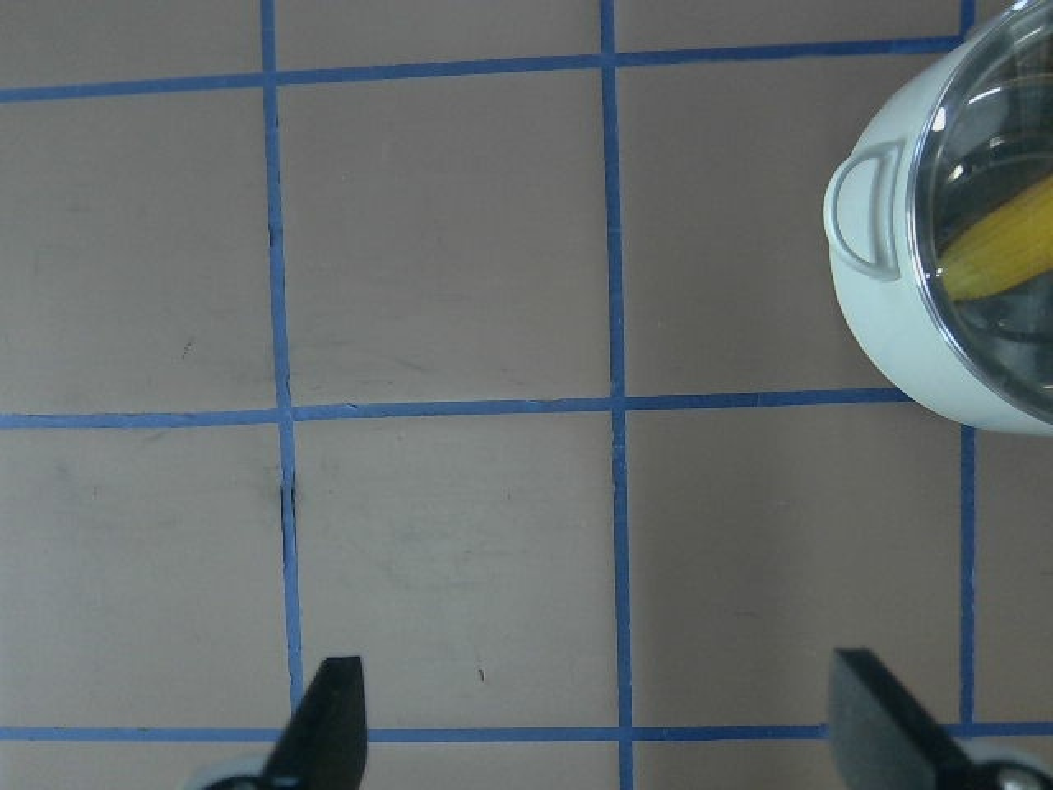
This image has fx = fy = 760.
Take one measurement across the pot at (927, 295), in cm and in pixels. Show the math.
True span ≈ 20.2 cm
Opposite edges: (937, 61), (937, 412)
Apparent span = 412 - 61 = 351 px
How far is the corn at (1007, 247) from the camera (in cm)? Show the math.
True span ≈ 4.3 cm
Opposite edges: (988, 215), (1026, 279)
Apparent span = √((1026 - 988)² + (279 - 215)²) = 74 px
Depth = focal length × true span / apparent span = 760 × 4.3 / 74 = 44.2 cm
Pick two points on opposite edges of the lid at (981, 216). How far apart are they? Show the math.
True span ≈ 17.5 cm
Opposite edges: (981, 35), (981, 379)
Apparent span = 379 - 35 = 344 px
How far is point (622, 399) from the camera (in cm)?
53.3
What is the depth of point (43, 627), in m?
0.564
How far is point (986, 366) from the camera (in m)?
0.395
